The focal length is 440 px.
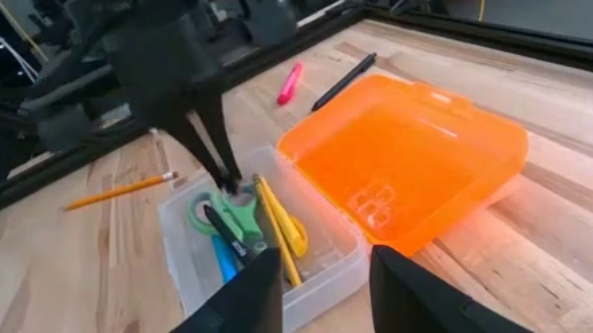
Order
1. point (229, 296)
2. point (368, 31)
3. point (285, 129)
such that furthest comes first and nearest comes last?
point (368, 31) → point (285, 129) → point (229, 296)

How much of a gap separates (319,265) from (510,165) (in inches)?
5.99

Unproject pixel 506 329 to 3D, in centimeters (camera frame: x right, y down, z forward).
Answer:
(3.0, 2.4, 6.2)

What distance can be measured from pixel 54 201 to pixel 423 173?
1.775ft

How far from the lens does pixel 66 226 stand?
21.72 inches

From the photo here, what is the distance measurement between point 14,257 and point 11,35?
3.279 metres

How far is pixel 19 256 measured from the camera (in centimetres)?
53.4

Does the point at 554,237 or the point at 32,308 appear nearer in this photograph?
the point at 554,237

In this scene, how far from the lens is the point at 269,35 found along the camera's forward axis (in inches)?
11.25

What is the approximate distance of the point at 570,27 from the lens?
89.87 inches

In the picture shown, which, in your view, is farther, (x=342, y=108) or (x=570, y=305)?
(x=342, y=108)

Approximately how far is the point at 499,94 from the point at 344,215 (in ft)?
0.722

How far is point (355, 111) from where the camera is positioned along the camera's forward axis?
1.545 ft

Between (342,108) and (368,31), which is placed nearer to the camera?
(342,108)

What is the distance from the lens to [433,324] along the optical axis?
0.066m

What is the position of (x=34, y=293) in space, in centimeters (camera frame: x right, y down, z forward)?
(-28.3, 13.7, 44.8)

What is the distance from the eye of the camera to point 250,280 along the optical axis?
0.267 ft

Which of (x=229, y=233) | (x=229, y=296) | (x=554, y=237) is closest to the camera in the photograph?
(x=229, y=296)

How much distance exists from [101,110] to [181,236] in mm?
166

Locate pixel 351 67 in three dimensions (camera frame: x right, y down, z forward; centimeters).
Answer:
(7.7, -14.0, 62.5)

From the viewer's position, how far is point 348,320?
0.922ft

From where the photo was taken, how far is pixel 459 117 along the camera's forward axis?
372mm

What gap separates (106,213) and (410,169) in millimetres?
381
